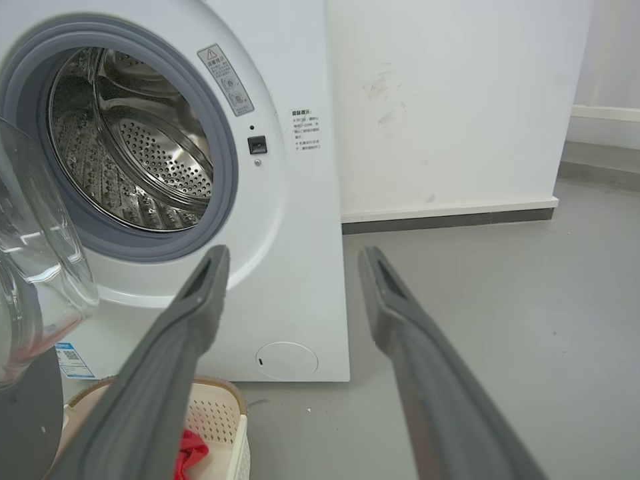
Prompt: Estimate how far from the lens the drum at (143, 153) is. Answer in mm.
Response: The drum at (143, 153) has a depth from the camera of 806 mm.

Prompt: I'd like to know the distance between the spot at pixel (185, 189) and the drum at (143, 153). Answer in mm.
Response: distance from the spot at pixel (185, 189) to the drum at (143, 153) is roughly 136 mm

Prompt: From where this photo was taken, how far away is the warning sticker at (227, 80)? Answer in mm.
Response: In camera coordinates, the warning sticker at (227, 80) has a depth of 374 mm.

Prompt: depth of the spot at pixel (341, 367) relative to the spot at pixel (389, 321), how much more
Answer in mm.
Response: The depth offset of the spot at pixel (341, 367) relative to the spot at pixel (389, 321) is 521 mm.

Prompt: Let me check the distance from the spot at pixel (341, 367) to the warning sticker at (227, 80). Answer in mm.
Response: The Euclidean distance from the spot at pixel (341, 367) to the warning sticker at (227, 80) measures 505 mm.

Prompt: Depth to the spot at pixel (383, 327), please. Answer in mm.
Response: The distance from the camera to the spot at pixel (383, 327) is 91 mm.

Prompt: How far does the camera sit from the spot at pixel (185, 189)? Answer in mm.
Response: From where the picture was taken, the spot at pixel (185, 189) is about 864 mm away.

Prompt: What is the depth value of the spot at pixel (606, 391)? Answer in mm.
Response: The distance from the camera to the spot at pixel (606, 391) comes out to 614 mm.

